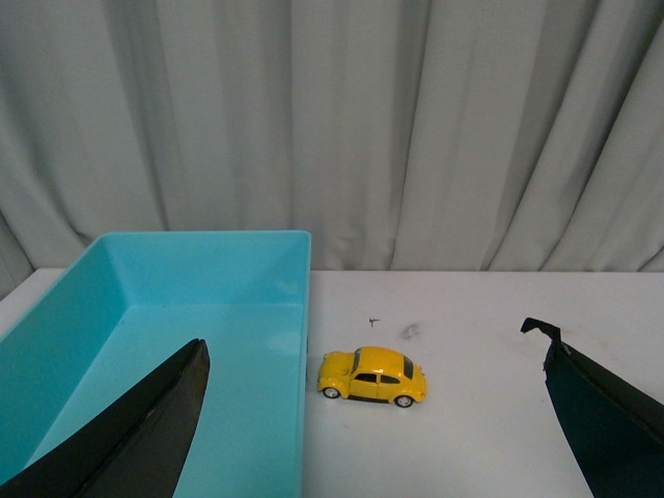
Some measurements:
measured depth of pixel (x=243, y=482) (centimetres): 32.9
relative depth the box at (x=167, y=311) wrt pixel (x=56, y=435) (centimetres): 14.9
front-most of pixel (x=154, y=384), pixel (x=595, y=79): pixel (x=154, y=384)
